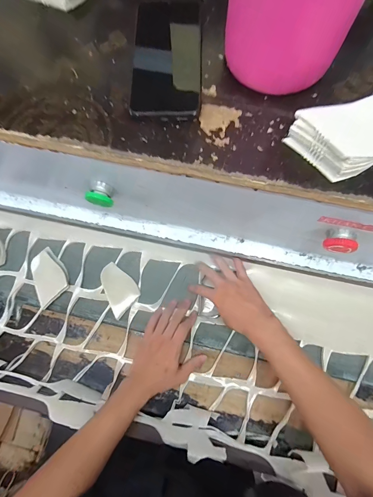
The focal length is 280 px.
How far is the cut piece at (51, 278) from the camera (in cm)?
56.2
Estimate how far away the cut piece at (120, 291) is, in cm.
54.9
